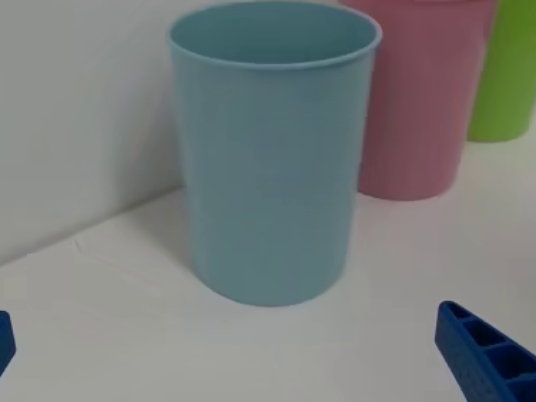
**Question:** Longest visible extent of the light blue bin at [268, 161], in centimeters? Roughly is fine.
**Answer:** 27cm.

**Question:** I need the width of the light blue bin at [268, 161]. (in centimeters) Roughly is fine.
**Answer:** 15cm.

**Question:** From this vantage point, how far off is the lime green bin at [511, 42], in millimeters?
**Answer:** 641mm.

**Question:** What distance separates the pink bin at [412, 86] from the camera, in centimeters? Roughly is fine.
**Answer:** 55cm.

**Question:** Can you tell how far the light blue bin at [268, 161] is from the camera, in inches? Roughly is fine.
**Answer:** 16in.

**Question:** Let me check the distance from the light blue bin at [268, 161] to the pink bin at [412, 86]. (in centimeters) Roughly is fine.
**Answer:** 22cm.

